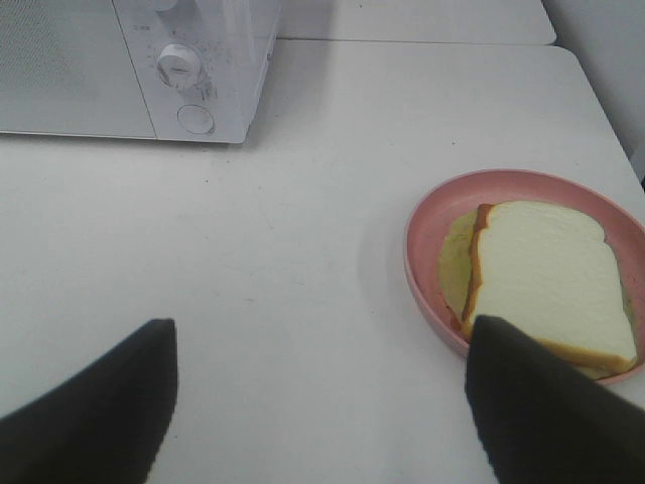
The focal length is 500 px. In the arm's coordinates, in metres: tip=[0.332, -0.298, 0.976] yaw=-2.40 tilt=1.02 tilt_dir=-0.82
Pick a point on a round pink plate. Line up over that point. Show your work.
Round pink plate: at (422, 235)
Spot straight below the gripper: below the image
Error right in the image ≈ 0.091 m
Error up in the image ≈ 0.206 m
Image right, in the arm's axes = (cos(yaw), sin(yaw)) = (cos(-2.40), sin(-2.40)) = (-0.737, -0.675)
Image up, in the arm's axes = (-sin(yaw), cos(yaw)) = (0.675, -0.737)
Move = error right × image right + error up × image up = 0.091 × (-0.737, -0.675) + 0.206 × (0.675, -0.737) = (0.072, -0.213) m
Goal = tip + move = (0.332, -0.298) + (0.072, -0.213) = (0.404, -0.511) m
Distance to move = √(0.072² + (-0.213)²) = 0.225 m
Lined up to begin with (within 0.02 m)? 0.225 ≥ 0.02, so no
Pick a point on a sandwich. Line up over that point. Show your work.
Sandwich: at (544, 287)
Spot straight below the gripper: below the image
Error right in the image ≈ 0.162 m
Error up in the image ≈ 0.132 m
Image right, in the arm's axes = (cos(yaw), sin(yaw)) = (cos(-2.40), sin(-2.40)) = (-0.737, -0.675)
Image up, in the arm's axes = (-sin(yaw), cos(yaw)) = (0.675, -0.737)
Move = error right × image right + error up × image up = 0.162 × (-0.737, -0.675) + 0.132 × (0.675, -0.737) = (-0.030, -0.207) m
Goal = tip + move = (0.332, -0.298) + (-0.030, -0.207) = (0.302, -0.505) m
Distance to move = √((-0.030)² + (-0.207)²) = 0.209 m
Lined up to begin with (within 0.02 m)? 0.209 ≥ 0.02, so no
